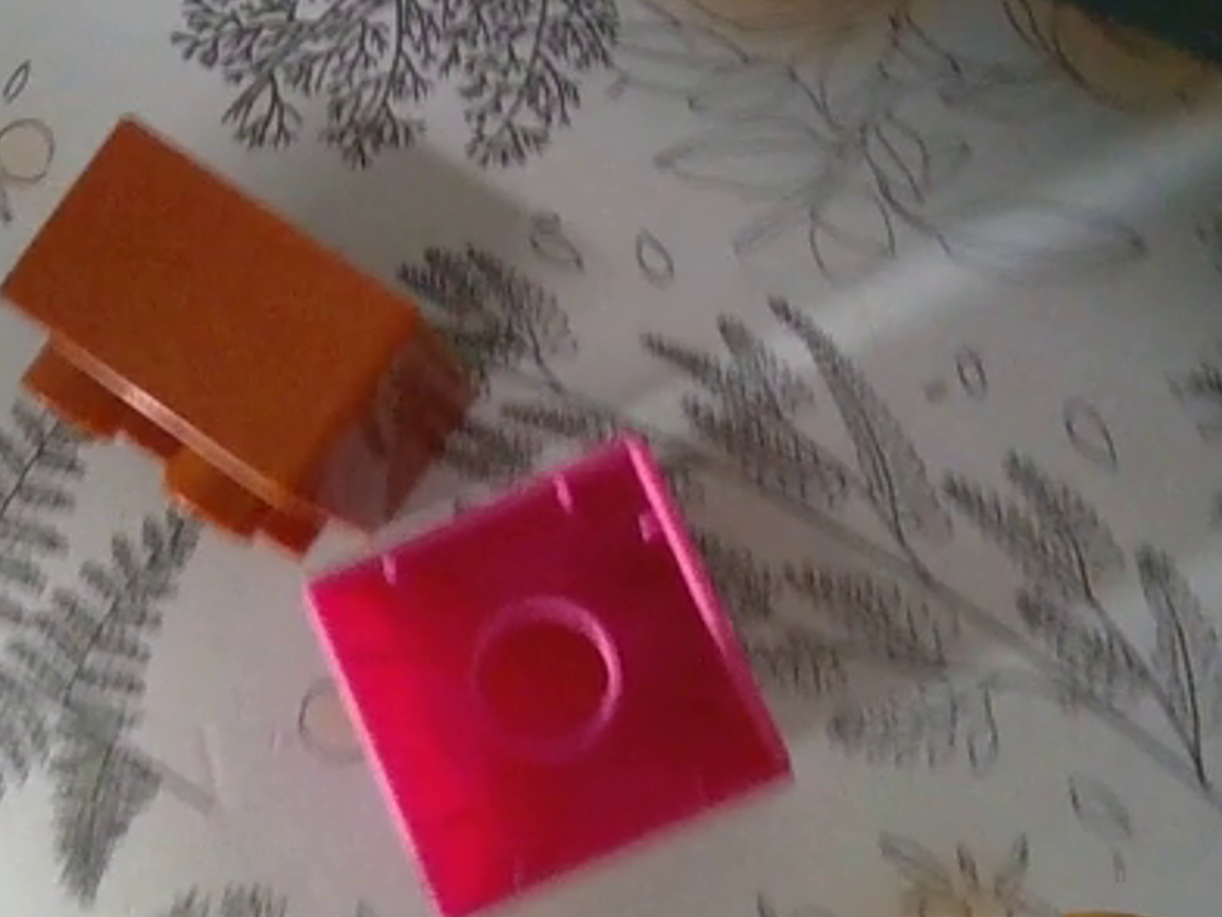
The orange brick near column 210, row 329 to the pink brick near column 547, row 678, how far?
Around 4.0 cm

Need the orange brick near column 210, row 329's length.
Around 4.1 cm

